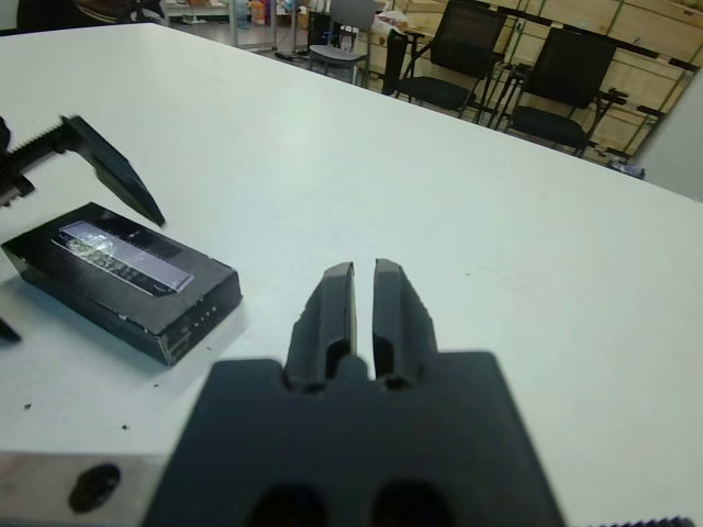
1. Before I do anything, I need to know how wide the box at pixel x=149, y=290 is.
A) 9 cm
B) 6 cm
B
2. Work out how far the box at pixel x=149, y=290 is from the camera's viewpoint.
A) 8 cm
B) 16 cm
B
